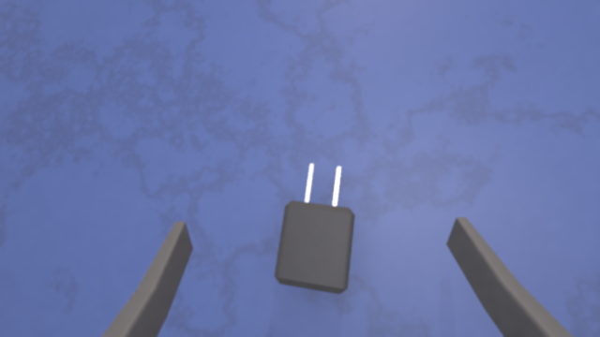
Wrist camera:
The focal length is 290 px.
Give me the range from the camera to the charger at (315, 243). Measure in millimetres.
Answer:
124 millimetres
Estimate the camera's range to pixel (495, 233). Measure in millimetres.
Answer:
132 millimetres
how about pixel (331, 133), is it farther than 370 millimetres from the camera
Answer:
no
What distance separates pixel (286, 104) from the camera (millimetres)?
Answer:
159 millimetres
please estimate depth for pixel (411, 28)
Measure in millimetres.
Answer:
160 millimetres
